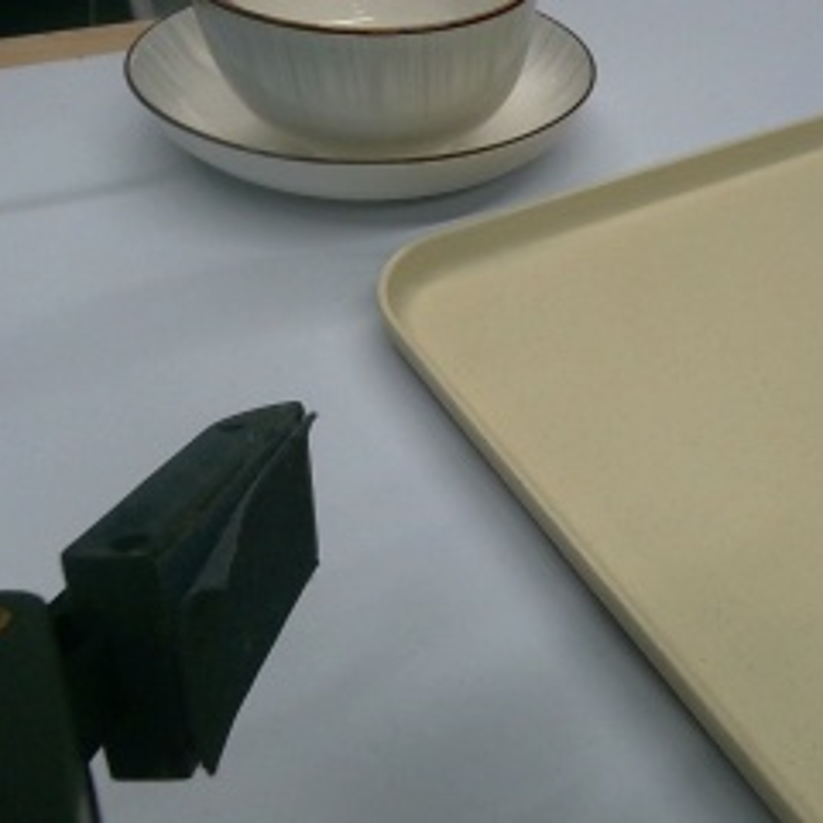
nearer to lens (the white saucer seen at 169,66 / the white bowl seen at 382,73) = white bowl
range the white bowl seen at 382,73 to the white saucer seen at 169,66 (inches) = 5
